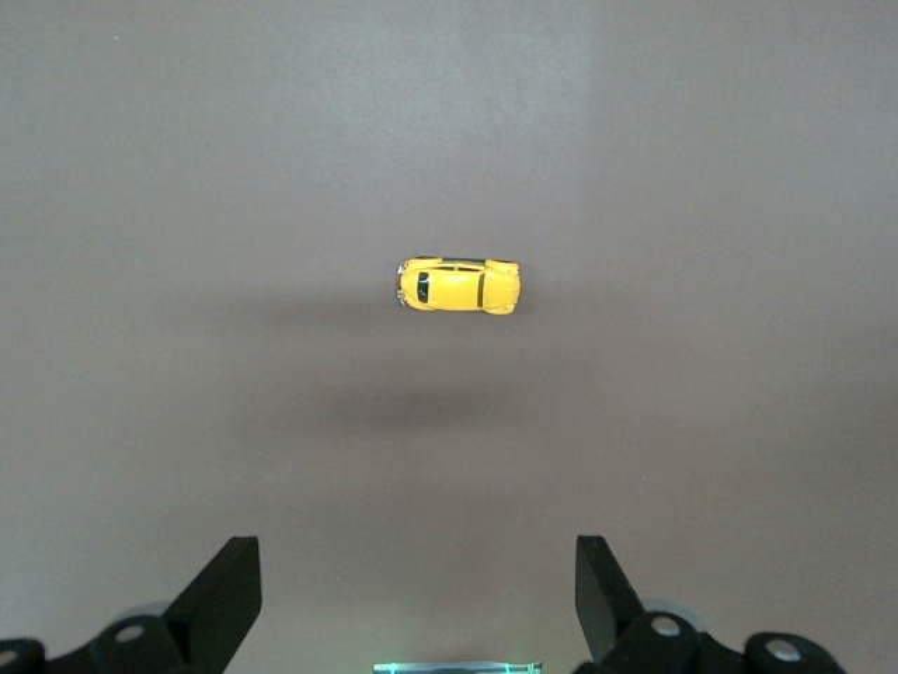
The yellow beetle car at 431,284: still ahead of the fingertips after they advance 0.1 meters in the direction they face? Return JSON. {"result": true}
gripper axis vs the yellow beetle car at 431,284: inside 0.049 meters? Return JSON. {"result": false}
